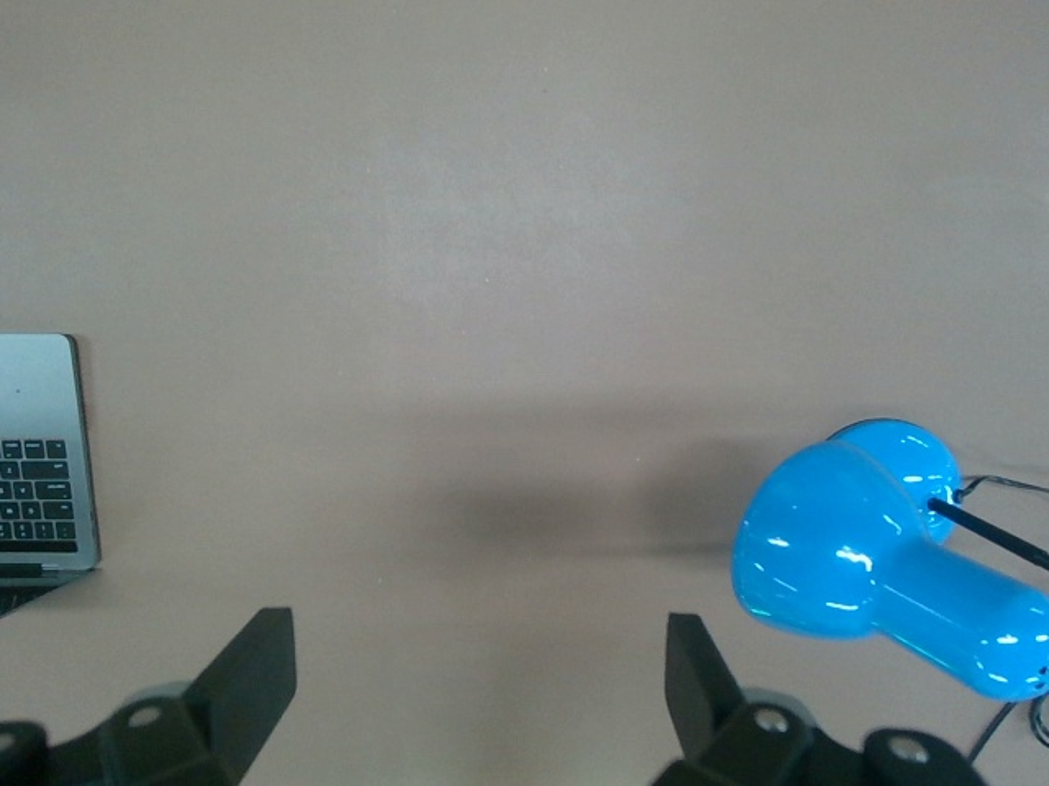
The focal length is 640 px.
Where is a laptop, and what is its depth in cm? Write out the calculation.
Location: (41, 459)
Edge pixels: (49, 334), (49, 588)
Size in the image = 588 - 334 = 254 px
Physical size ≈ 22.3 cm
Depth = focal length · physical size / size in the image = 640 · 22.3 / 254 = 56.2 cm
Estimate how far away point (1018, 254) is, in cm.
53.2
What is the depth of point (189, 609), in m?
0.579
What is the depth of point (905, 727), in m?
0.599
